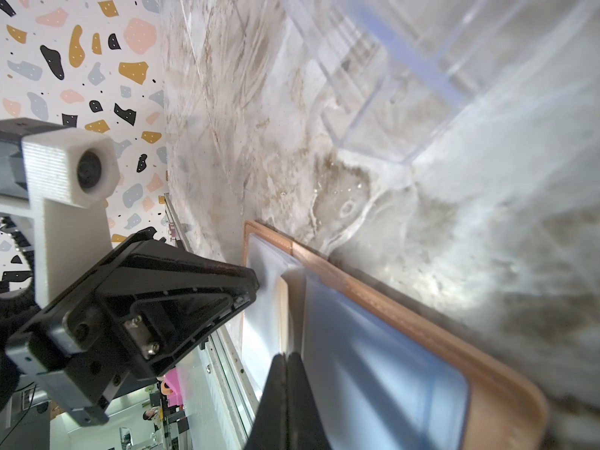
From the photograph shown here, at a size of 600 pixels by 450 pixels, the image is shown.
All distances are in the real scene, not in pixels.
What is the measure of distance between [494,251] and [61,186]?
162 mm

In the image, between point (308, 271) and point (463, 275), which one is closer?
point (463, 275)

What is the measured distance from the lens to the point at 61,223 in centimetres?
12.3

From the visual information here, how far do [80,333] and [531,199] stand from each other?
0.578ft

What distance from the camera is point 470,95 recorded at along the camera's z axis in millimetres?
64

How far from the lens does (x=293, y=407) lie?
6.9 cm

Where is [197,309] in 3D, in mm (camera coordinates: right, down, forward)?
(-68, 52, 163)

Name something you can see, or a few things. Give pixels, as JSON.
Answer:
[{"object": "clear stand", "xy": [380, 78]}]

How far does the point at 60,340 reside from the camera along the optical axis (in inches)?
4.35

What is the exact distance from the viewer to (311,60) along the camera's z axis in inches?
4.35

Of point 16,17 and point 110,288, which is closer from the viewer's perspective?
point 110,288

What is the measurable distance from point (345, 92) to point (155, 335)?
162 millimetres

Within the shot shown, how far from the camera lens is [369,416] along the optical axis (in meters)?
0.10

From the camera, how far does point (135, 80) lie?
1.680 feet

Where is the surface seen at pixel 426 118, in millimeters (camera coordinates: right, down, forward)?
(36, -28, 73)

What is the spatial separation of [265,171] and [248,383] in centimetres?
18.0

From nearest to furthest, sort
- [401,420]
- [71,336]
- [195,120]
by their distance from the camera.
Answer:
[401,420] → [71,336] → [195,120]

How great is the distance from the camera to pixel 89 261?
149 mm
